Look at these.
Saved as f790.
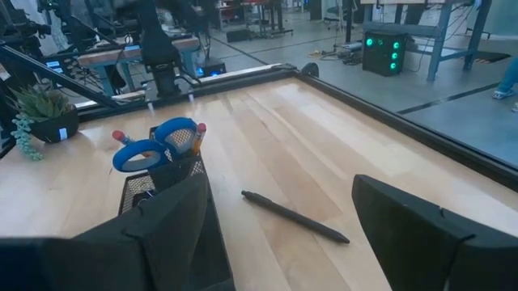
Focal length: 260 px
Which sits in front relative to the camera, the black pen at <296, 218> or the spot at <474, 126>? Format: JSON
{"answer": "black pen at <296, 218>"}
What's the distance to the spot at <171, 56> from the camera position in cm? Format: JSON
{"answer_cm": 65.0}
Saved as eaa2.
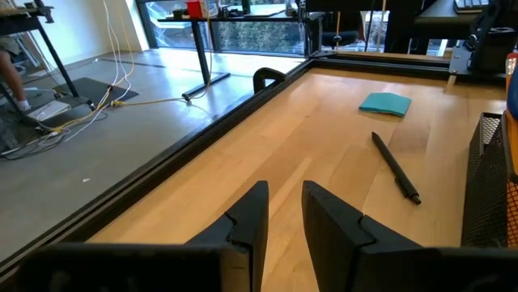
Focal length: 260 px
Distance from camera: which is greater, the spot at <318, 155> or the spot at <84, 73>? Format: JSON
{"answer": "spot at <84, 73>"}
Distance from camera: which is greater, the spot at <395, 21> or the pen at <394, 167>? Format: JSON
{"answer": "spot at <395, 21>"}
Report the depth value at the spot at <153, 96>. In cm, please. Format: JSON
{"answer_cm": 298.7}
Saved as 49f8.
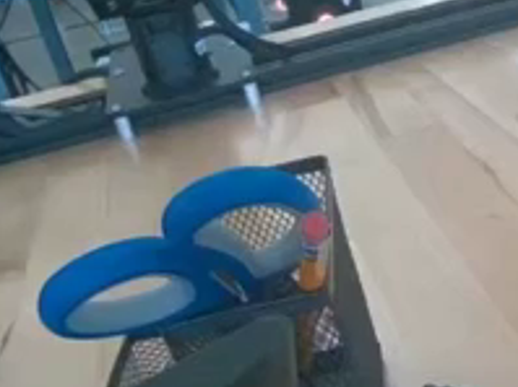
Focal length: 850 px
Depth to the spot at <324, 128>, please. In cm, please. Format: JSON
{"answer_cm": 66.6}
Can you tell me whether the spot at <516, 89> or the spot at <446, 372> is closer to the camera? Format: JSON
{"answer": "spot at <446, 372>"}
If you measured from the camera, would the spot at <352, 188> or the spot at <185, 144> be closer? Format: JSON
{"answer": "spot at <352, 188>"}
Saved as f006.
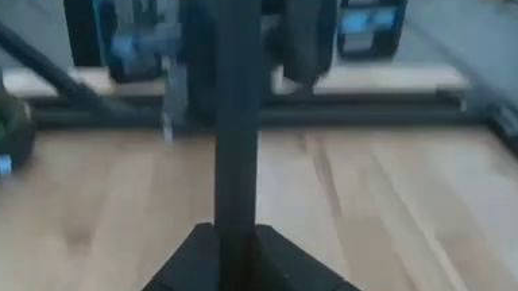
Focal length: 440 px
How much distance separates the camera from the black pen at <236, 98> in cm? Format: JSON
{"answer_cm": 9.1}
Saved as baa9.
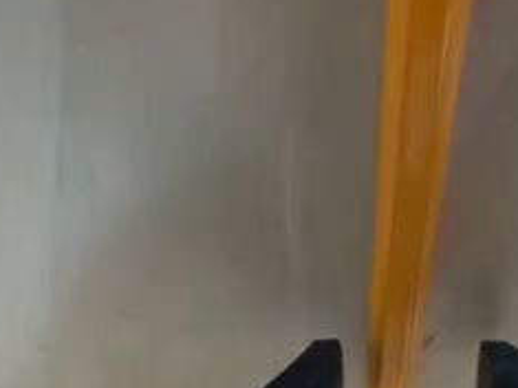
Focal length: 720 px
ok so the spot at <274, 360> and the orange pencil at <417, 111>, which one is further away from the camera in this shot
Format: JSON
{"answer": "spot at <274, 360>"}
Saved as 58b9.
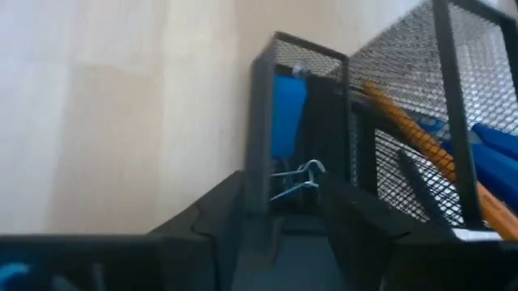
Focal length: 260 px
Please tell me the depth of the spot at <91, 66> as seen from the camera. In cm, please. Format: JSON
{"answer_cm": 14.6}
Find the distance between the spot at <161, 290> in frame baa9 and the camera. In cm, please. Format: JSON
{"answer_cm": 10.3}
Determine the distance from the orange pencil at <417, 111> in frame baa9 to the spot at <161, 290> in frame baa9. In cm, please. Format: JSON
{"answer_cm": 4.6}
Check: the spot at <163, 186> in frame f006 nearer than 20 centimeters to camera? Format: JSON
{"answer": false}
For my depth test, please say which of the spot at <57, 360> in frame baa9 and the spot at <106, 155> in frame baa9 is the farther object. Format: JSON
{"answer": "spot at <57, 360> in frame baa9"}
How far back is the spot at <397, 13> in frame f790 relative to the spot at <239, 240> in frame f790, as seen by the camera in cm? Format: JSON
{"answer_cm": 297.6}
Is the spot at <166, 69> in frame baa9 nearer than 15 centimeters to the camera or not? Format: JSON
{"answer": true}
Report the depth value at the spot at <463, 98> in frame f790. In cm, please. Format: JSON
{"answer_cm": 251.0}
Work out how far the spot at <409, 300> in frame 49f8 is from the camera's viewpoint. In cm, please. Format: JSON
{"answer_cm": 42.1}
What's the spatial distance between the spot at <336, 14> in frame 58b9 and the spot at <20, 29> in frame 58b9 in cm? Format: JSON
{"answer_cm": 22.5}
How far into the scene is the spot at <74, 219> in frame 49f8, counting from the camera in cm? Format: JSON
{"answer_cm": 62.6}
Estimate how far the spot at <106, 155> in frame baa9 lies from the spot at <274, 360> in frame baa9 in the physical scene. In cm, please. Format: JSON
{"answer_cm": 4.4}
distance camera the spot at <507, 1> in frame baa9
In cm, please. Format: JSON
{"answer_cm": 6.8}
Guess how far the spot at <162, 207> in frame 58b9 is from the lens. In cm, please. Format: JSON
{"answer_cm": 14.4}
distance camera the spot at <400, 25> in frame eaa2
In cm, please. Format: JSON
{"answer_cm": 83.0}
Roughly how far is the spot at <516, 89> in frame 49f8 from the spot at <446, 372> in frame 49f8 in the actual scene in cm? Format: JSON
{"answer_cm": 34.1}
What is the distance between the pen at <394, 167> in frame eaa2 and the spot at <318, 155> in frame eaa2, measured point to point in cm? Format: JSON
{"answer_cm": 9.8}
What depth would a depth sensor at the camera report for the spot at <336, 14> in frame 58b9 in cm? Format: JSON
{"answer_cm": 23.5}
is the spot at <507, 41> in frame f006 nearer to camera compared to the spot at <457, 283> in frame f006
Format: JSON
{"answer": false}
